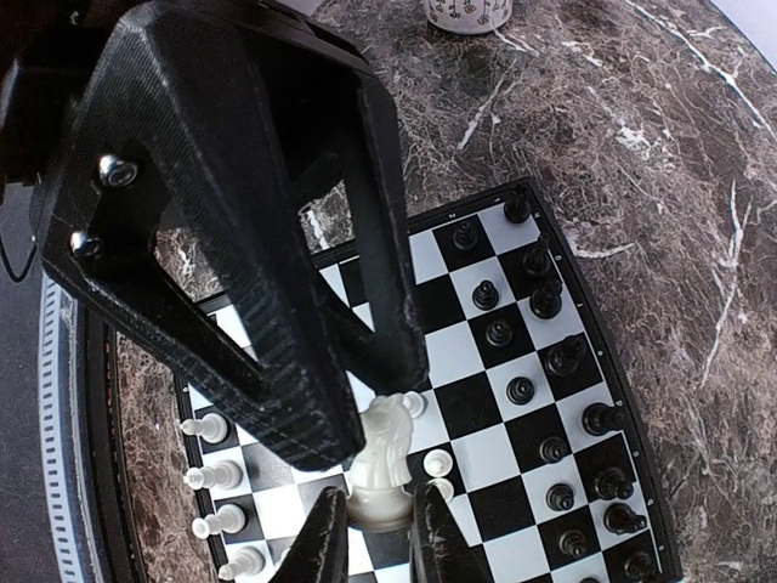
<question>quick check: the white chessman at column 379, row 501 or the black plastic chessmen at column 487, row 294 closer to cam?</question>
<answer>The white chessman.</answer>
